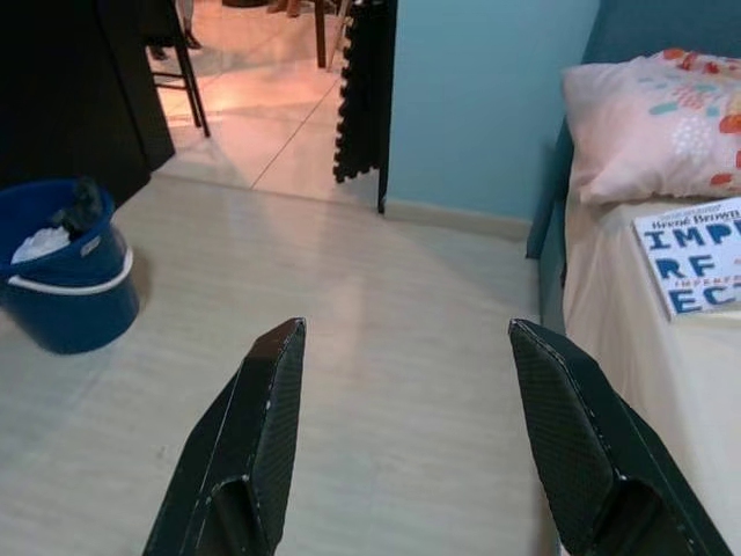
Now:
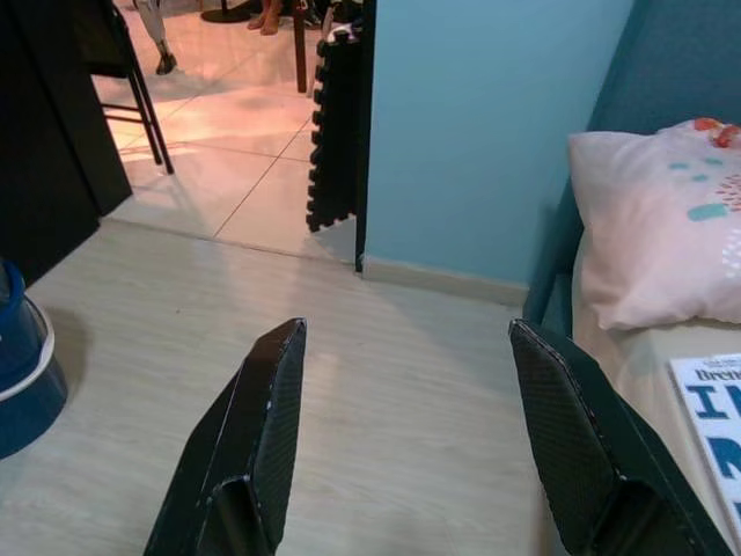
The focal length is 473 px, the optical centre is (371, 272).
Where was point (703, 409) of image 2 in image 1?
[654, 244]
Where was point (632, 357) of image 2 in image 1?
[607, 225]
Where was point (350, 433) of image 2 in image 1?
[378, 335]
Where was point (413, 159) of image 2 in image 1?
[430, 105]
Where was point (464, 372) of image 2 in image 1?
[475, 290]
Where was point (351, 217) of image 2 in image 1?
[372, 171]
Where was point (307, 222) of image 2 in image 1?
[334, 174]
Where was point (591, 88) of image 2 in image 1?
[581, 34]
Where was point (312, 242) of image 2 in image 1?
[338, 191]
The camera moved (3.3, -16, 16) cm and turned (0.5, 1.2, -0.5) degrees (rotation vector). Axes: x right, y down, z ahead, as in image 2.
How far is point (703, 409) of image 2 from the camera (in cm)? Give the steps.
Match in image 1: (654, 244)
Lens distortion: small
With the camera's turn undone = (654, 244) rotated by (-0.5, -1.2, 0.5) degrees = (641, 251)
Shift in y = 251 − 409 = -158 px
Pixels from centre = 251 − 272 = -21 px
Depth = (focal length × move down − pixels from centre × move ahead) / shift = (473 × (-16) − (-21) × 16) / (-158) = (-7568 − (-336)) / (-158) = -7232 / (-158) = 45.8 cm
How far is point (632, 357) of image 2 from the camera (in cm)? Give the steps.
Match in image 1: (607, 225)
Lens distortion: small
With the camera's turn undone = (607, 225) rotated by (-0.5, -1.2, 0.5) degrees = (595, 232)
Shift in y = 232 − 357 = -125 px
Pixels from centre = 232 − 272 = -40 px
Depth = (focal length × move down − pixels from centre × move ahead) / shift = (473 × (-16) − (-40) × 16) / (-125) = (-7568 − (-640)) / (-125) = -6928 / (-125) = 55.4 cm
